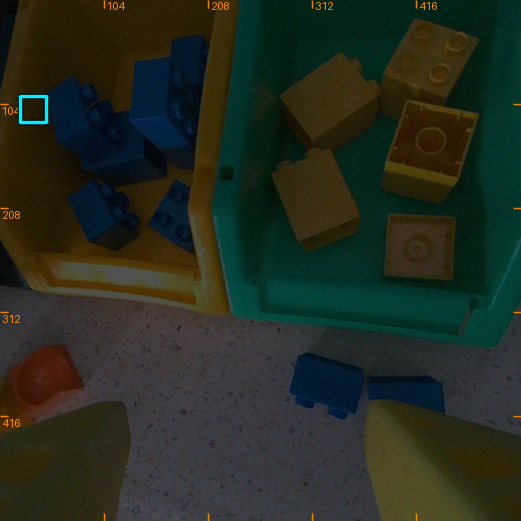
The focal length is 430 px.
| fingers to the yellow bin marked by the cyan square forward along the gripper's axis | 165 mm |
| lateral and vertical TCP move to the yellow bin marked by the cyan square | Left: 110 mm, up: 48 mm |
